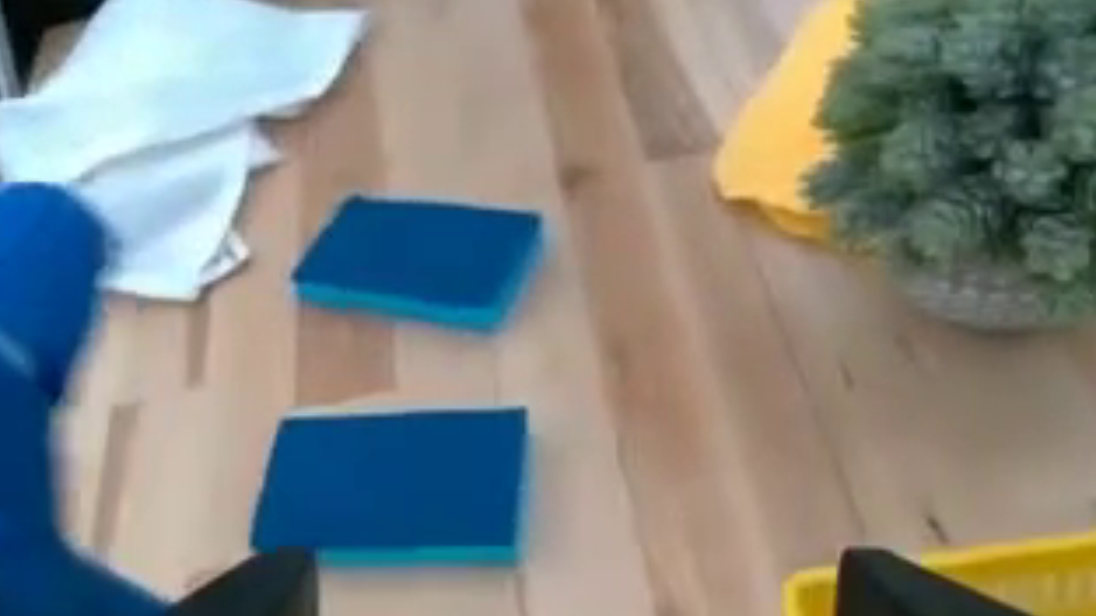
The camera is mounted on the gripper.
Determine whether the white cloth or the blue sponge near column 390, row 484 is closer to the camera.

blue sponge

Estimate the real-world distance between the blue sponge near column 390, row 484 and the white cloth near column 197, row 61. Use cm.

33.8

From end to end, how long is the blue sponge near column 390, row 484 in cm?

10.5

